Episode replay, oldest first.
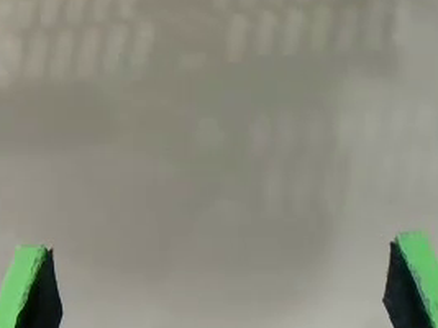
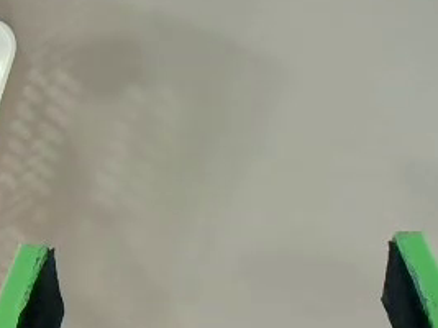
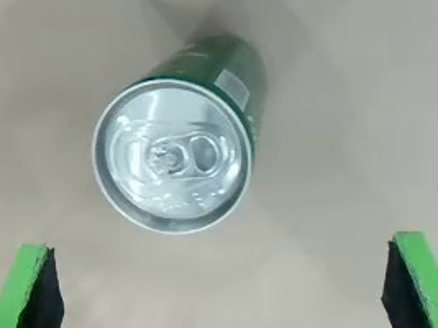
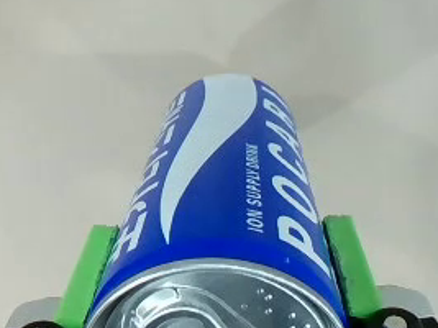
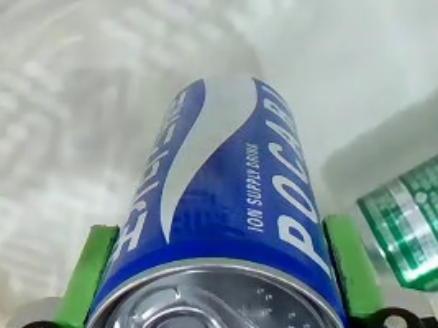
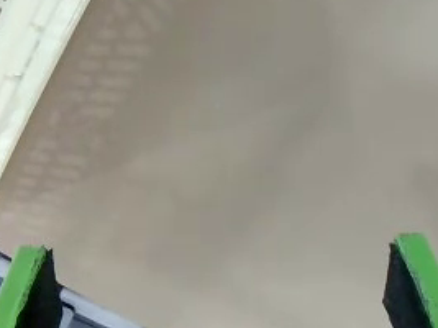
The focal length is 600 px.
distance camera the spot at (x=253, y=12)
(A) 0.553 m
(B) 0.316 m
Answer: B
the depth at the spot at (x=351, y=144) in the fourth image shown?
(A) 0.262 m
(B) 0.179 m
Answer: A
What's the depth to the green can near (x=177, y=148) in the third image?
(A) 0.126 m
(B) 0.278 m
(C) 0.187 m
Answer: C
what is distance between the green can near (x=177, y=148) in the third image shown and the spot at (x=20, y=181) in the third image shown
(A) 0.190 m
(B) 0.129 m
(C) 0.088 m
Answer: A
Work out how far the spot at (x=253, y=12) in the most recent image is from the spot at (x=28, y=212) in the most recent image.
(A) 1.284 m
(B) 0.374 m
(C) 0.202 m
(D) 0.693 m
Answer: C
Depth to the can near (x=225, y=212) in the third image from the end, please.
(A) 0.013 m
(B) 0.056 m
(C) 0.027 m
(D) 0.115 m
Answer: D
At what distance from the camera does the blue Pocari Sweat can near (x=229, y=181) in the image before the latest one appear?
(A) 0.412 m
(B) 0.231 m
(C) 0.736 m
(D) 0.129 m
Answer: D
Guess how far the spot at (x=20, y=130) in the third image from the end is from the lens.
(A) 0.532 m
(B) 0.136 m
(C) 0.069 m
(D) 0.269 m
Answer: D
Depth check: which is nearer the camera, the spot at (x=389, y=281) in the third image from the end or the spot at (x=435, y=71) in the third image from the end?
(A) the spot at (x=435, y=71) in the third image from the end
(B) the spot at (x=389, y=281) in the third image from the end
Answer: A
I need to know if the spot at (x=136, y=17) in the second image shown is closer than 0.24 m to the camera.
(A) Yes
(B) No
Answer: B
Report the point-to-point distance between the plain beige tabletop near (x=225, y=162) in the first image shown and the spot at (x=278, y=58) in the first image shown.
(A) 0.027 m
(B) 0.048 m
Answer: B
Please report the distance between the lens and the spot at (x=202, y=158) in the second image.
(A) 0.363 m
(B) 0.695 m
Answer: A
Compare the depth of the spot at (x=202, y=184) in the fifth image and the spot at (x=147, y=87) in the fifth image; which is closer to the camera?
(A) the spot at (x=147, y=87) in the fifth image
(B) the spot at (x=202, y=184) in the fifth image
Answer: B
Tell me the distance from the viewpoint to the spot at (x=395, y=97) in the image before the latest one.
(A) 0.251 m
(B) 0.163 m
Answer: A
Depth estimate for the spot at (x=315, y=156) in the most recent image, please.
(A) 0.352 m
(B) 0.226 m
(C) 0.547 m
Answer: A
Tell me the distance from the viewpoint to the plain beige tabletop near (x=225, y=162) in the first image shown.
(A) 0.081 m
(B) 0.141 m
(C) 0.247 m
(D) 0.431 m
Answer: C
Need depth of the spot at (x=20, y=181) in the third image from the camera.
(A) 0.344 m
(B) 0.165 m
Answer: A
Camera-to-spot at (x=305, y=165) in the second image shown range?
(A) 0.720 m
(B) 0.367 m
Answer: B
